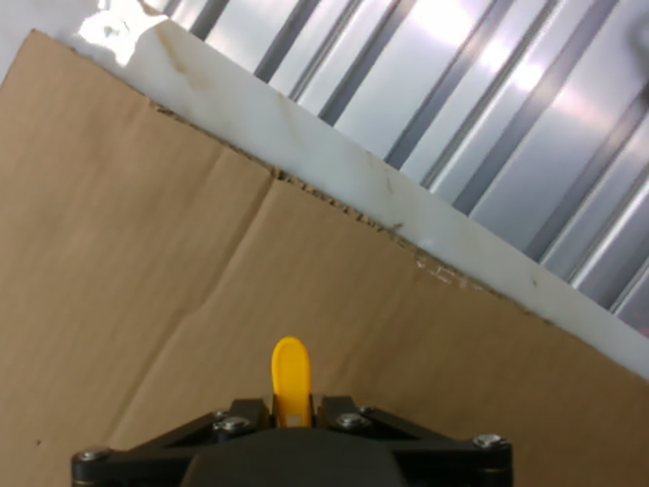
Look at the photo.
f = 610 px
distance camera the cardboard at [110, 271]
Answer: 31.2 cm
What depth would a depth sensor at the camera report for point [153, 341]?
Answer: 31.1 cm
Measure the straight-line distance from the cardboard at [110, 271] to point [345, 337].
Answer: 12.5 cm
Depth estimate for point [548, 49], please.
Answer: 29.3 cm
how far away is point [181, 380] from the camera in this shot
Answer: 31.0 cm
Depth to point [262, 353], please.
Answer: 30.5 cm
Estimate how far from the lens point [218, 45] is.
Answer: 31.1 cm
